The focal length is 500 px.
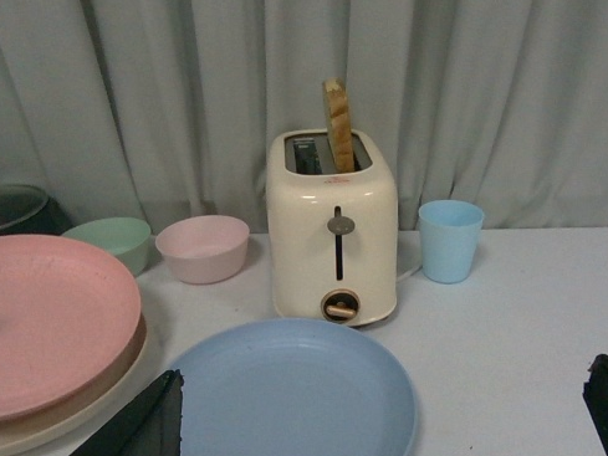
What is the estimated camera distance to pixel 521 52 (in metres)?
0.583

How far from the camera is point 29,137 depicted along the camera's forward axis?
0.665m

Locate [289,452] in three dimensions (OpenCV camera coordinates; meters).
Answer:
(-0.012, 0.179, 0.381)

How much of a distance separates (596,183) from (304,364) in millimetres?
489

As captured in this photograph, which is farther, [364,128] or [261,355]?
[364,128]

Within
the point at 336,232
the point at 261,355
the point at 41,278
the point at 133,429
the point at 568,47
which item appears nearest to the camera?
the point at 133,429

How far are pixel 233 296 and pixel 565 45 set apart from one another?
0.494 m

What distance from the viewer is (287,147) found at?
582 millimetres

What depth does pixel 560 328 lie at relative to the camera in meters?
0.515

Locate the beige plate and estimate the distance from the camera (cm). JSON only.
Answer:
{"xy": [37, 424], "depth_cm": 40.2}

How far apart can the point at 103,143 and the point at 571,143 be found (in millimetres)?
605

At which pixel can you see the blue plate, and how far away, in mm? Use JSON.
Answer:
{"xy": [285, 419], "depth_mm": 413}

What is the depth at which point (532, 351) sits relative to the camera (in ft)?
1.589

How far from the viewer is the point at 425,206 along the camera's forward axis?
610 mm

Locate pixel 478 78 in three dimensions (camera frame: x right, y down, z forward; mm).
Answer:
(208, -178, 595)

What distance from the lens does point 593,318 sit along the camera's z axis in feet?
1.730

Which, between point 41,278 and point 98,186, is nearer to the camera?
point 41,278

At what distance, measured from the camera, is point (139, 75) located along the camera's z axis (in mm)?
620

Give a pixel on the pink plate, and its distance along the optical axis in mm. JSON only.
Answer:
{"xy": [11, 324], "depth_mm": 521}

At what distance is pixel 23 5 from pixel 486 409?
0.637 metres
